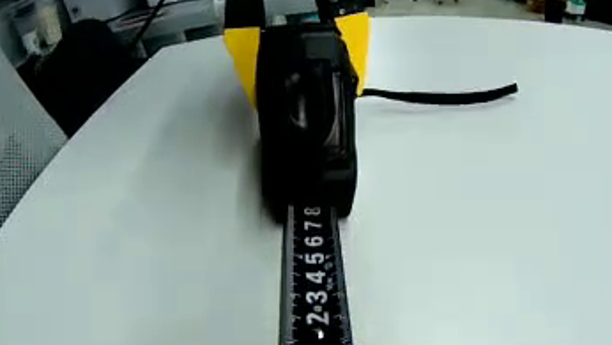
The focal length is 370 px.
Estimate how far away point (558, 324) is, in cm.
12.6
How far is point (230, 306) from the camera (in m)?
0.151
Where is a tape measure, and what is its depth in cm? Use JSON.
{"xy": [315, 338], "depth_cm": 12.5}
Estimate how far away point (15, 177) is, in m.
0.252
